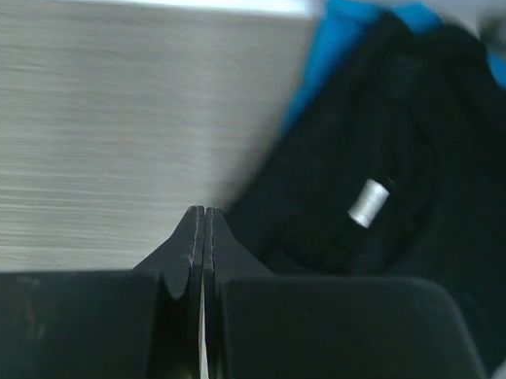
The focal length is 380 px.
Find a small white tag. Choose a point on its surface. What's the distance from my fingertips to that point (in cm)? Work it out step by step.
Where the fingertips would meet: at (205, 213), depth ≈ 14.9 cm
Small white tag: at (374, 194), depth ≈ 28.2 cm
Ahead = object depth − fingertip depth = 28.2 − 14.9 = 13.3 cm
Right of the fingertips ≈ 12.3 cm
Down from the fingertips ≈ 0.2 cm
Total distance = √(ahead² + right² + down²) = √(13.3² + 12.3² + 0.2²) = 18.1 cm
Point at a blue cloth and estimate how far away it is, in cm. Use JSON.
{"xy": [348, 17], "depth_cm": 29.8}
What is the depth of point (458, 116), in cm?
27.2
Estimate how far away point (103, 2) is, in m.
0.30
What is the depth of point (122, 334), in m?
0.03
